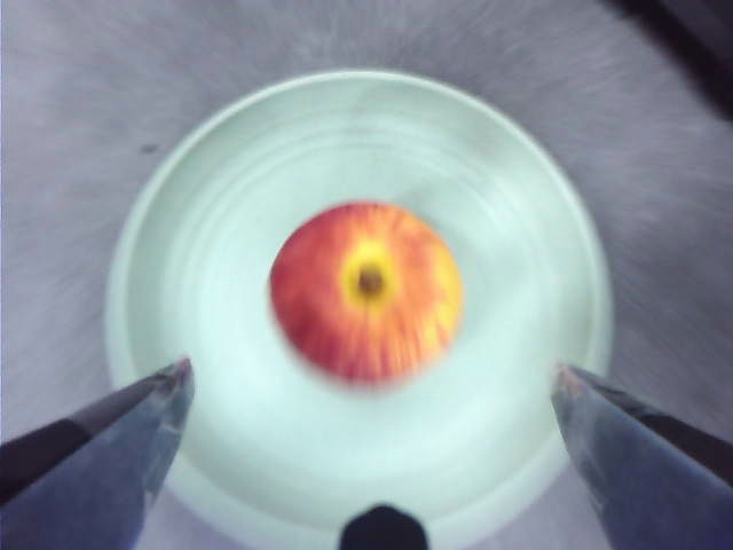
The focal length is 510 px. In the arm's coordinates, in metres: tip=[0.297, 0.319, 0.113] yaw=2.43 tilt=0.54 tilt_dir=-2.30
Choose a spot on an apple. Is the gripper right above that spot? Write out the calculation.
Apple: pixel (367, 291)
Spot straight below the gripper: (373, 370)
Error right in the image ≈ -0.002 m
Error up in the image ≈ 0.024 m
Image right, in the arm's axes = (cos(yaw), sin(yaw)) = (cos(2.43), sin(2.43)) = (-0.757, 0.653)
Image up, in the arm's axes = (-sin(yaw), cos(yaw)) = (-0.653, -0.757)
Move = error right × image right + error up × image up = -0.002 × (-0.757, 0.653) + 0.024 × (-0.653, -0.757) = (-0.014, -0.019) m
Goal = tip + move = (0.297, 0.319) + (-0.014, -0.019) = (0.283, 0.300) m
Distance to move = √((-0.014)² + (-0.019)²) = 0.024 m
Lined up (within 0.02 m)? 0.024 ≥ 0.02, so no
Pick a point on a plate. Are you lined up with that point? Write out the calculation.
Plate: pixel (229, 205)
Spot straight below the gripper: (373, 370)
Error right in the image ≈ -0.067 m
Error up in the image ≈ 0.073 m
Image right, in the arm's axes = (cos(yaw), sin(yaw)) = (cos(2.43), sin(2.43)) = (-0.757, 0.653)
Image up, in the arm's axes = (-sin(yaw), cos(yaw)) = (-0.653, -0.757)
Move = error right × image right + error up × image up = -0.067 × (-0.757, 0.653) + 0.073 × (-0.653, -0.757) = (0.003, -0.099) m
Goal = tip + move = (0.297, 0.319) + (0.003, -0.099) = (0.300, 0.220) m
Distance to move = √(0.003² + (-0.099)²) = 0.099 m
Lined up (within 0.02 m)? 0.099 ≥ 0.02, so no
